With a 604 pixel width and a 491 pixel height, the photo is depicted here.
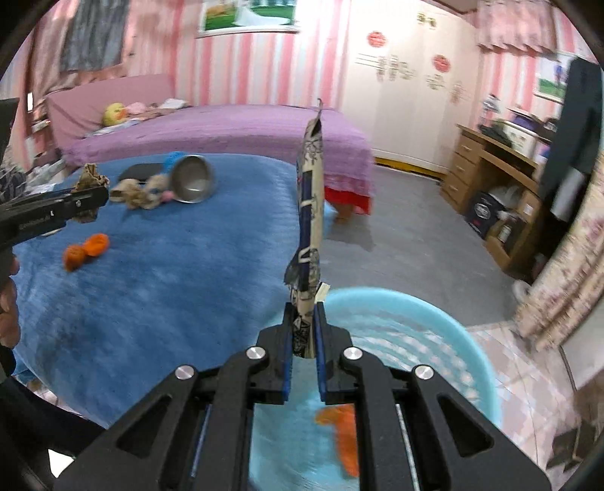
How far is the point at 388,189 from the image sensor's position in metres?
1.827

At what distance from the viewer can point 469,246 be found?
129.4 centimetres

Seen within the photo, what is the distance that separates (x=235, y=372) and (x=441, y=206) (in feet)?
6.876

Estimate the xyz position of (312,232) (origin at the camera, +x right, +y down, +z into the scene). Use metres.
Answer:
(0.004, -0.006, 0.096)

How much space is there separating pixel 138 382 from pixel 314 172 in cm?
21.2

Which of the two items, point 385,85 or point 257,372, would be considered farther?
point 385,85

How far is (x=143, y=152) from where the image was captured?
38.03 inches

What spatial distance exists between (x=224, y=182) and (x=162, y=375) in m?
0.341

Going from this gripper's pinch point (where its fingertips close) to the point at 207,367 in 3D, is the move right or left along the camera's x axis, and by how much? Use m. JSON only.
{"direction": "left", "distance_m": 0.080}

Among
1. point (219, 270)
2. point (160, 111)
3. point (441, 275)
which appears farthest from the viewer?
point (160, 111)

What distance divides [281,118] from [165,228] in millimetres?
1231

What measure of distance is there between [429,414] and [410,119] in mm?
2653

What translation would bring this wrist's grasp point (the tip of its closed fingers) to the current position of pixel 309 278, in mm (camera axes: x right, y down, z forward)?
(2, -23, -27)

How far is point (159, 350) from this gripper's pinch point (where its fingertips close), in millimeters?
145

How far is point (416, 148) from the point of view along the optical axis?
7.199 ft

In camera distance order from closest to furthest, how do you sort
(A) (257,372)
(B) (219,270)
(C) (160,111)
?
(A) (257,372) < (B) (219,270) < (C) (160,111)

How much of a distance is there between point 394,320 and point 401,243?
1068 mm

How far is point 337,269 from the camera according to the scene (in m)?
1.004

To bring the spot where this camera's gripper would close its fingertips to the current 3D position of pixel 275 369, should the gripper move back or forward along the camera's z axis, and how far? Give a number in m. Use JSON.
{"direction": "back", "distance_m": 0.057}

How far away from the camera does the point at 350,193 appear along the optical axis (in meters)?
1.101

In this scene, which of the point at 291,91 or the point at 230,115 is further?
the point at 291,91

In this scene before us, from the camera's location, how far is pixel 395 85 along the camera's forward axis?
179.9cm

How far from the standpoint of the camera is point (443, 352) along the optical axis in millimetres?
217

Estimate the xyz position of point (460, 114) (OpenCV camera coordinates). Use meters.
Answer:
(1.791, -1.507, 1.853)

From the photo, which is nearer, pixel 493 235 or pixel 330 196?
pixel 330 196

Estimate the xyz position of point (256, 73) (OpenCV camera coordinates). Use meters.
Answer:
(-0.567, -2.155, 2.246)

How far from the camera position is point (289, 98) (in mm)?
2463
